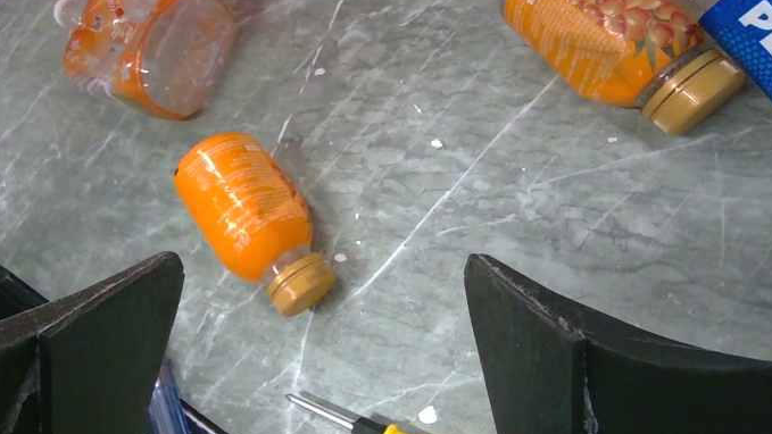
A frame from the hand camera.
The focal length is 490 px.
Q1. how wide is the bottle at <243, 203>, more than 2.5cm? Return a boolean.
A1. true

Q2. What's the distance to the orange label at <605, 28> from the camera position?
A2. 22.9cm

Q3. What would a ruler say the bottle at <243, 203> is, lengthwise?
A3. 12.1cm

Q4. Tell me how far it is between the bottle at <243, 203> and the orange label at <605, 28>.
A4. 20.7cm

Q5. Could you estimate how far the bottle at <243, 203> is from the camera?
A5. 28.9cm

